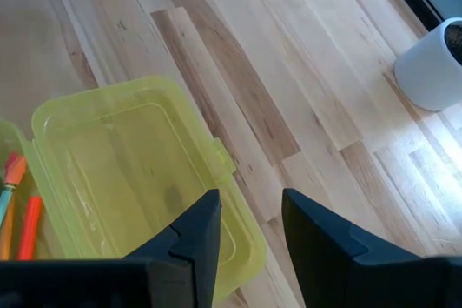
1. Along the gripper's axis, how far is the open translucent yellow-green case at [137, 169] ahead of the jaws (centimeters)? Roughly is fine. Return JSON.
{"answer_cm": 16}
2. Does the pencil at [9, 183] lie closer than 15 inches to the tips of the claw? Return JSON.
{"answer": true}
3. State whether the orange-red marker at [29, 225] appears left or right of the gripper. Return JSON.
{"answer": "left"}
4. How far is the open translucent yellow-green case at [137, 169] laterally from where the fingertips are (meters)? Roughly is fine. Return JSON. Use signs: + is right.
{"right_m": -0.10}
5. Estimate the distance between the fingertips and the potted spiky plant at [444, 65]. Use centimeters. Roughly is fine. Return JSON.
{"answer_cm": 36}
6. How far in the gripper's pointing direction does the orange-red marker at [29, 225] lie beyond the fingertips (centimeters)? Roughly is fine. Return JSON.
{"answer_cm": 10}
